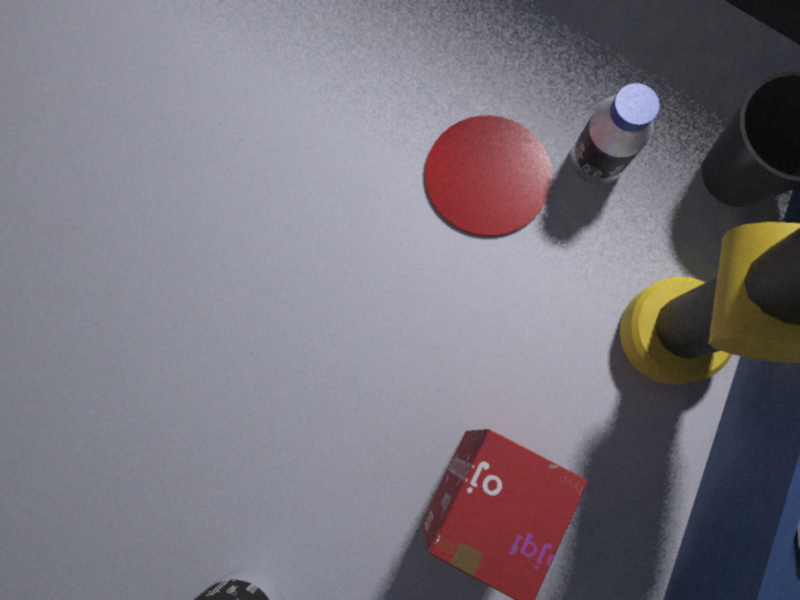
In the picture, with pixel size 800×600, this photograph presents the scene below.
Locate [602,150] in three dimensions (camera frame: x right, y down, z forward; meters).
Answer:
(0.148, -0.109, 0.515)

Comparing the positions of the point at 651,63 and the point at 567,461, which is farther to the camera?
the point at 651,63

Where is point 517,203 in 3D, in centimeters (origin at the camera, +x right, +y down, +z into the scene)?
(9.4, -7.7, 56.4)

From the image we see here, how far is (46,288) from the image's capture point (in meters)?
0.554

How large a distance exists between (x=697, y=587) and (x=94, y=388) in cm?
45.5

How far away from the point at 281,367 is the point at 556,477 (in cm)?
23.8

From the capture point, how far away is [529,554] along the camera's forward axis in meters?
0.386

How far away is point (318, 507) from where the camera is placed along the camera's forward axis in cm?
52.3

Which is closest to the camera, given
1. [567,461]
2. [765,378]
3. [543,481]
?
[543,481]

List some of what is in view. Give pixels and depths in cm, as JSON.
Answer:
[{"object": "box", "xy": [501, 513], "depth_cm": 39.0}, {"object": "bottle", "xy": [615, 134], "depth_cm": 49.6}]

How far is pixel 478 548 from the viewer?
1.267ft

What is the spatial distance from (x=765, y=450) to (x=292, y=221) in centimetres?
37.6

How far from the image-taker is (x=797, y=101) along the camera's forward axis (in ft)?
1.688

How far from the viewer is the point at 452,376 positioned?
542 mm

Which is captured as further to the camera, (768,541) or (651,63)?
(651,63)

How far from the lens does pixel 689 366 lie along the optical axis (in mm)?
509

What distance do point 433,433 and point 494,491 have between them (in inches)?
5.68

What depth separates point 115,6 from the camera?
23.64 inches
